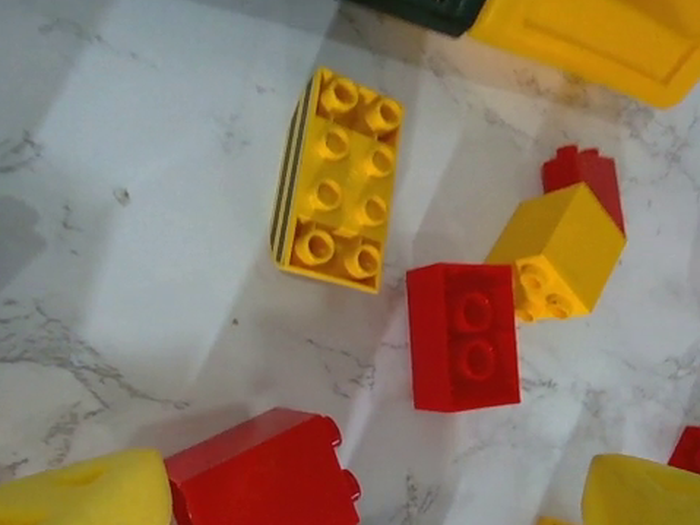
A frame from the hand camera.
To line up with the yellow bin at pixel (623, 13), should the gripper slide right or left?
Right

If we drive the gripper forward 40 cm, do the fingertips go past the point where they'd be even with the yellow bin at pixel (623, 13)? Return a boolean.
True

